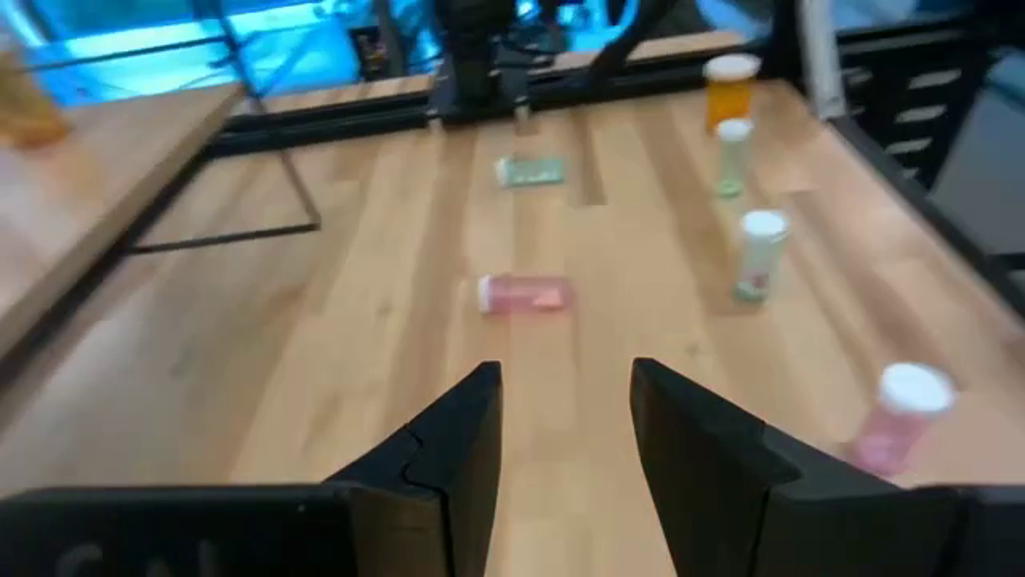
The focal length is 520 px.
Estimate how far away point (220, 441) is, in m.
0.34
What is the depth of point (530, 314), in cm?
38.2
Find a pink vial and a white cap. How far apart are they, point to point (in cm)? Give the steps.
Pink vial: at (510, 294), depth ≈ 38.5 cm
White cap: at (916, 390), depth ≈ 22.6 cm
Gap in the image plane ≈ 18.6 cm
Depth gap = 38.5 − 22.6 = 15.9 cm
Total distance = √(gap in the image plane² + depth gap²) = √(18.6² + 15.9²) = 24.5 cm
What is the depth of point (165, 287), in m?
0.48
